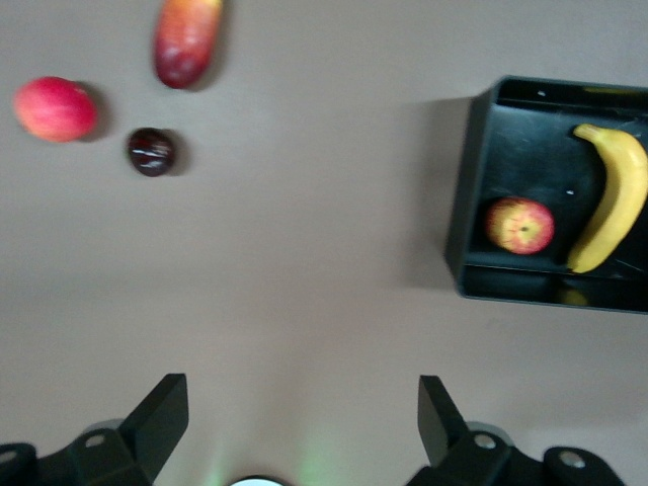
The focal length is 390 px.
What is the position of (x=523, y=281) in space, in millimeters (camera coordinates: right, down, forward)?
(261, 46, 519)

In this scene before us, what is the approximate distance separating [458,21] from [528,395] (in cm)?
54.1

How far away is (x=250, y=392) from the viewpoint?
0.624 meters

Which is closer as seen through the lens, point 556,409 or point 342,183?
point 342,183

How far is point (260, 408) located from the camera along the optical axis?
632 millimetres

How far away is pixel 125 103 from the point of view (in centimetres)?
50.6

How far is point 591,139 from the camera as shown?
481 millimetres

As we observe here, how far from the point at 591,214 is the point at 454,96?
0.247 m

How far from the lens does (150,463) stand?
0.124 meters

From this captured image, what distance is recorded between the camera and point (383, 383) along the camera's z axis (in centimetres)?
60.9

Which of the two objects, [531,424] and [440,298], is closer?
[440,298]

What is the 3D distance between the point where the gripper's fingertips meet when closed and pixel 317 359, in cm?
45.1

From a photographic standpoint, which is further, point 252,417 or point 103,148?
point 252,417

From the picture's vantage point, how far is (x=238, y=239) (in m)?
0.552

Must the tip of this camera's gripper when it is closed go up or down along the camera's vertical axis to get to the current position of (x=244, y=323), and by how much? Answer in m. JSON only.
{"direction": "down", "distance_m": 0.052}

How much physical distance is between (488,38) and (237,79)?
12.24 inches

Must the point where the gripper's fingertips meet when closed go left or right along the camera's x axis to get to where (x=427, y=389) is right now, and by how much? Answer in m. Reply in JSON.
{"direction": "right", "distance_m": 0.046}

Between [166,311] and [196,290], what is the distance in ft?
0.202

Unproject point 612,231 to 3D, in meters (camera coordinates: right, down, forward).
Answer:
(0.356, -0.020, 0.486)

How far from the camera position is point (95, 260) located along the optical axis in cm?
57.1

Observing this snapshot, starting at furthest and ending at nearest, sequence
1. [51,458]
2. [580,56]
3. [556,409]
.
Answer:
[556,409], [580,56], [51,458]

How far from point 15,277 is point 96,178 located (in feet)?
0.693

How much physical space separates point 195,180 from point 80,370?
0.374 m

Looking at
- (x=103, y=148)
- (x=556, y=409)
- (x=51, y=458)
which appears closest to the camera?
(x=51, y=458)

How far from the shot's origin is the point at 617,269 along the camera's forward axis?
54.3 cm

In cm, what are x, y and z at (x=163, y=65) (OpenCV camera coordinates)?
(-18.6, -20.7, 44.3)

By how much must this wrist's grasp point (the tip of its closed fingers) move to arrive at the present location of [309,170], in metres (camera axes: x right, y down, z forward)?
(-0.013, -0.164, 0.356)
